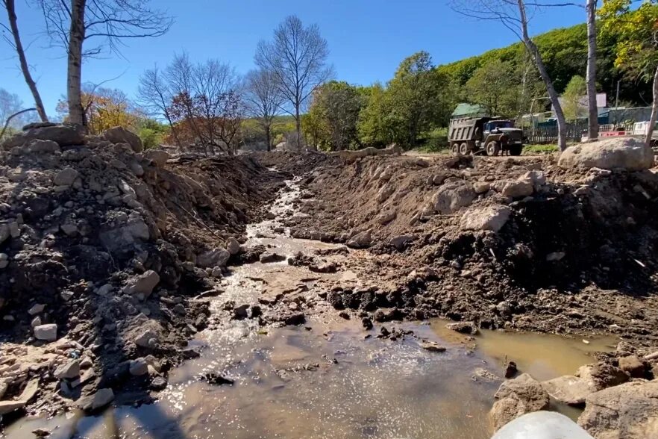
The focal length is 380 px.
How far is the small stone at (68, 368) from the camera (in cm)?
380.1
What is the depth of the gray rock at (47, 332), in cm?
426.6
